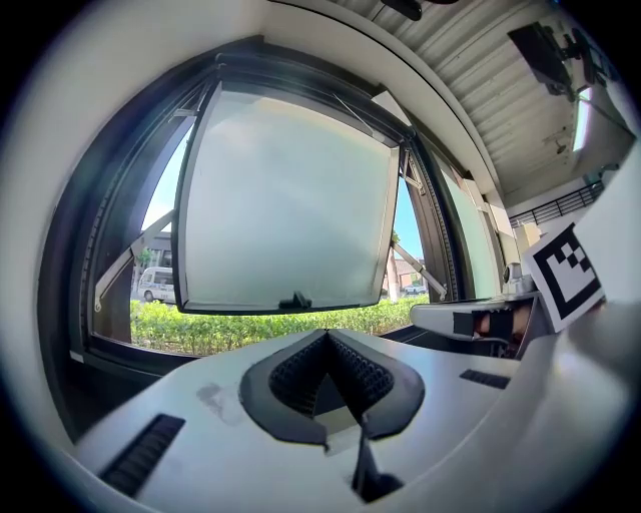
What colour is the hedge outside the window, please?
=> The hedge is green.
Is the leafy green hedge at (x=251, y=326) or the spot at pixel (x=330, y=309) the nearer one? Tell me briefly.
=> That's the spot at pixel (x=330, y=309).
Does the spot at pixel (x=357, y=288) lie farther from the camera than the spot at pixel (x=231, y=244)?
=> Yes
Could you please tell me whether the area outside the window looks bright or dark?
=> The area outside the window looks bright, as in daylight.
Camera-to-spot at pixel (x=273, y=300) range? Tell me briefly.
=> Depth: 20.1 inches.
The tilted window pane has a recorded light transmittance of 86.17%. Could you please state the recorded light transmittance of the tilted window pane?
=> 86.17%
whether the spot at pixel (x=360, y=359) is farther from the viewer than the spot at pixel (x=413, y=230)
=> No
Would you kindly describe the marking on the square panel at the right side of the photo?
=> A black-and-white blocky marker pattern
